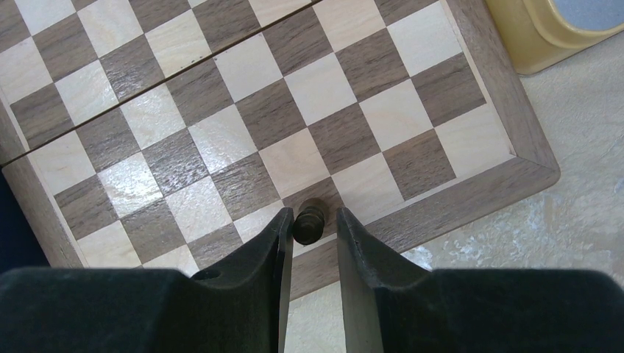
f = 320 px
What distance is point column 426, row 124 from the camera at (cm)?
17.2 centimeters
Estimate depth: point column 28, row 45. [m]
0.183 meters
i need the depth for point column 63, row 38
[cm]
18.2 centimeters
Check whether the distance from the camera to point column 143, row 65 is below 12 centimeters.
No
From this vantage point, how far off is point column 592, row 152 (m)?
0.191 meters
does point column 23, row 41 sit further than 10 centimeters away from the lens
Yes
